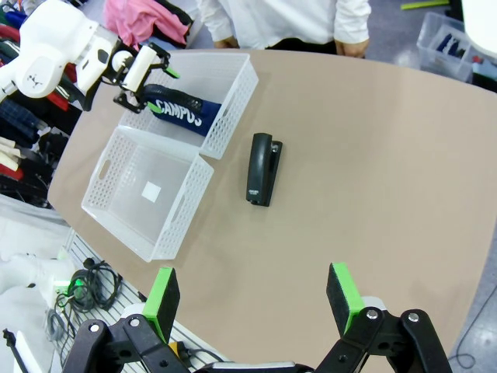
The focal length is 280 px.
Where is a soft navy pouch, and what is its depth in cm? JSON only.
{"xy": [194, 113], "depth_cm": 52.9}
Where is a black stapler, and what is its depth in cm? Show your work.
Location: (266, 151)
Opposite edges: (255, 204), (269, 134)
Size in pixels = sqrt((269 - 255)^2 + (204 - 134)^2) = 71 px
Real size: about 11.6 cm
Distance from the camera = focal length * real size / size in pixels = 280 * 11.6 / 71 = 45.7 cm
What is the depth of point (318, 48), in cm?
66.8
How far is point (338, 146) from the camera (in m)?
0.451
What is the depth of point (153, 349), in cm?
7.9
